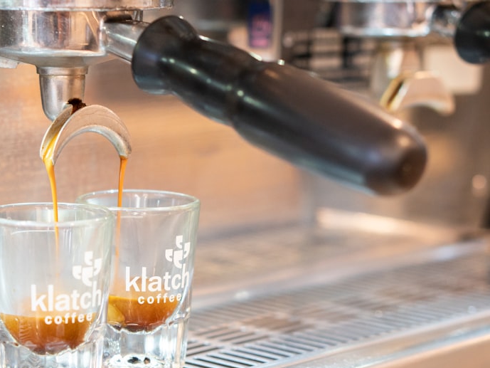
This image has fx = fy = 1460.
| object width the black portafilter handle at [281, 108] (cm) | 3 |
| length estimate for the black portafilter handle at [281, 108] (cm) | 11 |
